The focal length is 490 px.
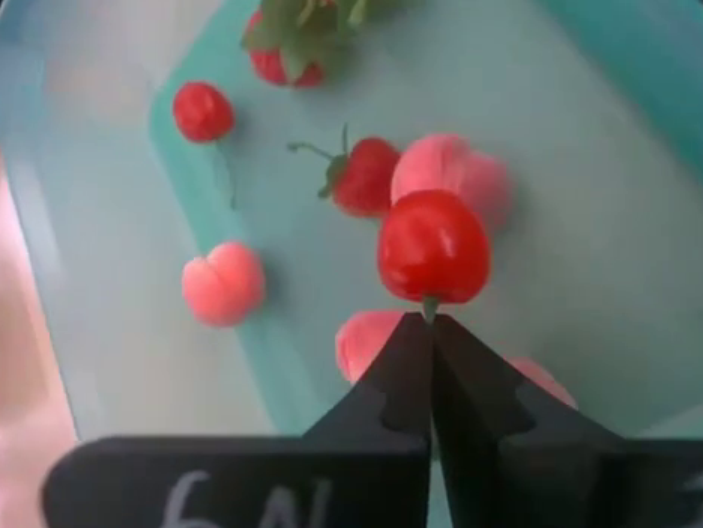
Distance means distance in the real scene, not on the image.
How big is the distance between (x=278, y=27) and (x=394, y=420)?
0.528 ft

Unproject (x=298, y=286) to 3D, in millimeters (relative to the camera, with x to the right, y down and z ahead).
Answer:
(-20, 9, 191)

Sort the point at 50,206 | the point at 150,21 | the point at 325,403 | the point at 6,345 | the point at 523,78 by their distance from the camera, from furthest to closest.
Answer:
the point at 6,345, the point at 50,206, the point at 150,21, the point at 325,403, the point at 523,78

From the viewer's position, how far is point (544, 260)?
13.5cm

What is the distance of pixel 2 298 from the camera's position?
1.156 ft

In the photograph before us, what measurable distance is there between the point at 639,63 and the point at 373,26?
92mm

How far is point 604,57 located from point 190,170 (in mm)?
180

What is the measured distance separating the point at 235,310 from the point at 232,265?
1.7 cm

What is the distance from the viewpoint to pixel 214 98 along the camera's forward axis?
204 millimetres

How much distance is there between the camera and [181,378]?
0.761 ft

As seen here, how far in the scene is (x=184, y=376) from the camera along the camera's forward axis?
23.1cm

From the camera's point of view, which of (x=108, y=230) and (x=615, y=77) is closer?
(x=615, y=77)

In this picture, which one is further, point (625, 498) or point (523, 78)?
point (523, 78)

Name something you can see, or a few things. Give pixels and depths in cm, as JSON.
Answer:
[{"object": "small round red fruit", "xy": [431, 250], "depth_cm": 9.4}]

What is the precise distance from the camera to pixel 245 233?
0.210 m

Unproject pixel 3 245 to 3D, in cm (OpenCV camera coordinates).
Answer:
(-24.3, -1.3, 35.5)

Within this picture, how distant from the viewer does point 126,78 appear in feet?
0.892

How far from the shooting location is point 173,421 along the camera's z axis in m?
0.234
